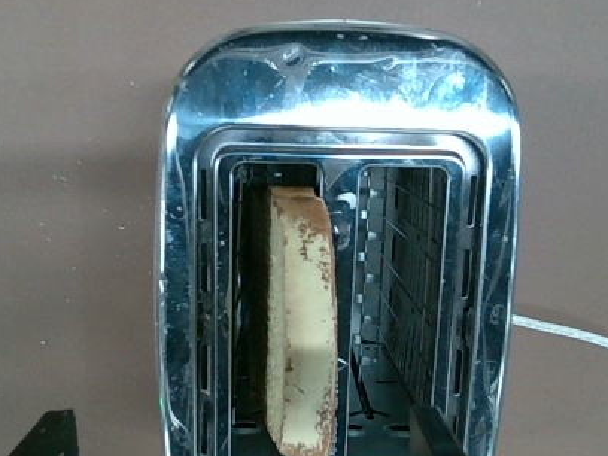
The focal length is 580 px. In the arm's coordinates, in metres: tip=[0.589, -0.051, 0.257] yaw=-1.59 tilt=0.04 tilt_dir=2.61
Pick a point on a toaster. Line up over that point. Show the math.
Toaster: at (482, 148)
Spot straight below the gripper: (259, 309)
Error right in the image ≈ 0.092 m
Error up in the image ≈ 0.072 m
Image right, in the arm's axes = (cos(yaw), sin(yaw)) = (cos(-1.59), sin(-1.59)) = (-0.019, -1.000)
Image up, in the arm's axes = (-sin(yaw), cos(yaw)) = (1.000, -0.019)
Move = error right · image right + error up · image up = 0.092 · (-0.019, -1.000) + 0.072 · (1.000, -0.019) = (0.070, -0.093) m
New position = tip + move = (0.589, -0.051) + (0.070, -0.093) = (0.659, -0.144) m
Distance to move = √(0.070² + (-0.093)²) = 0.116 m
Lined up already (within 0.02 m)? 0.116 ≥ 0.02, so no
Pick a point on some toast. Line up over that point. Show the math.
Toast: at (300, 319)
Spot straight below the gripper: (259, 309)
Error right in the image ≈ 0.017 m
Error up in the image ≈ 0.016 m
Image right, in the arm's axes = (cos(yaw), sin(yaw)) = (cos(-1.59), sin(-1.59)) = (-0.019, -1.000)
Image up, in the arm's axes = (-sin(yaw), cos(yaw)) = (1.000, -0.019)
Move = error right · image right + error up · image up = 0.017 · (-0.019, -1.000) + 0.016 · (1.000, -0.019) = (0.016, -0.017) m
New position = tip + move = (0.589, -0.051) + (0.016, -0.017) = (0.605, -0.068) m
Distance to move = √(0.016² + (-0.017)²) = 0.023 m
Lined up already (within 0.02 m)? 0.023 ≥ 0.02, so no
